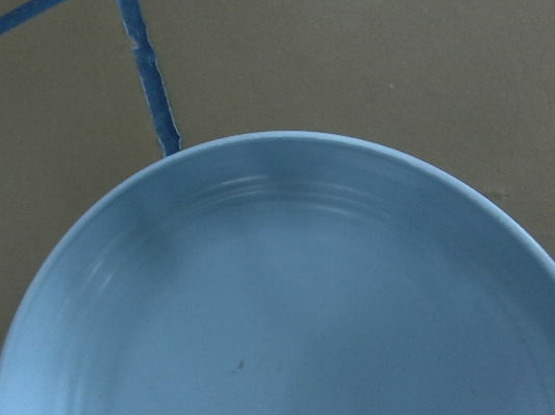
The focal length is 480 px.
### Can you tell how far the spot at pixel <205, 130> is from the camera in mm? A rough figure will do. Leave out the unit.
201

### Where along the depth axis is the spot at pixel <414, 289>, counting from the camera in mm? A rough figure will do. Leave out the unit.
165

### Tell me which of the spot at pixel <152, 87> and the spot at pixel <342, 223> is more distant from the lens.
spot at pixel <152, 87>

